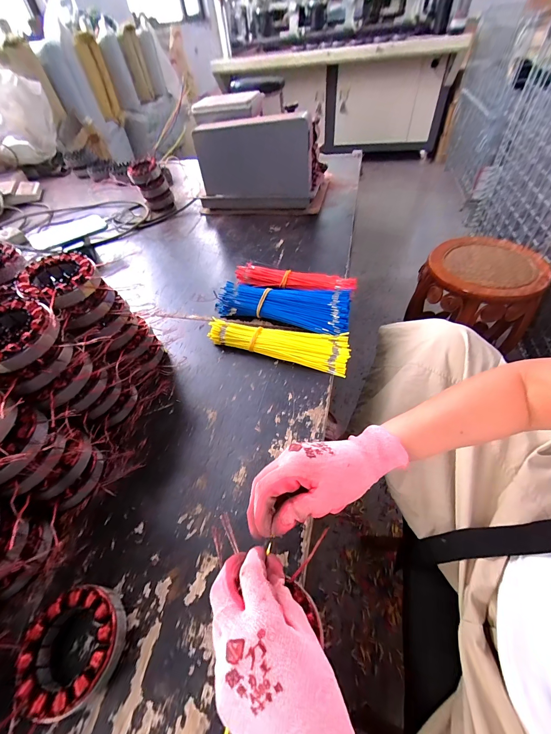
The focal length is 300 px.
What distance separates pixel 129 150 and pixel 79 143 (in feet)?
1.772

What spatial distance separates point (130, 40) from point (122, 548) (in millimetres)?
2661

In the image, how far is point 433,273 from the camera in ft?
2.879

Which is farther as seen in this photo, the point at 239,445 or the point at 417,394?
the point at 417,394

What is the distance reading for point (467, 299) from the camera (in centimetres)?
81.8

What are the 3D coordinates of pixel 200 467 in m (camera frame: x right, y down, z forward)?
(-0.098, 0.131, 0.386)

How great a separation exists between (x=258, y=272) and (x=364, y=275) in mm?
1100

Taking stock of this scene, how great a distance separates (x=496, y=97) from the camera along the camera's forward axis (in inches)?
56.93

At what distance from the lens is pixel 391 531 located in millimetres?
777

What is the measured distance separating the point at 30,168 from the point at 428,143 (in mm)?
2489

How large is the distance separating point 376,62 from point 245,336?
2391 millimetres

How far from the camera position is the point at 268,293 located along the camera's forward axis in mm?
537

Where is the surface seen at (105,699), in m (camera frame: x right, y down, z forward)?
(-0.150, 0.295, 0.262)

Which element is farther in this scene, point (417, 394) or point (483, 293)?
point (483, 293)

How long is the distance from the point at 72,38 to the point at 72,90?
0.227m

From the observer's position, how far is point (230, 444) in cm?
40.2

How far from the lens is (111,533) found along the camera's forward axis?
34.9cm

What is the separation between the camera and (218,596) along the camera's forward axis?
22.9cm

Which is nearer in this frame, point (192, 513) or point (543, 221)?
point (192, 513)

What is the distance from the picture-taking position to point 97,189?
99.6 centimetres

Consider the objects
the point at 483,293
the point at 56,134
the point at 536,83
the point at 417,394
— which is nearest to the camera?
the point at 417,394

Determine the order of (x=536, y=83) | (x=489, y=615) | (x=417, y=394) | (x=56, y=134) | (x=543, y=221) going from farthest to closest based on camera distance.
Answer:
1. (x=56, y=134)
2. (x=536, y=83)
3. (x=543, y=221)
4. (x=417, y=394)
5. (x=489, y=615)

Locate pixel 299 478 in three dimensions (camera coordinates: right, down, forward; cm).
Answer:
(2.2, 10.0, 26.5)
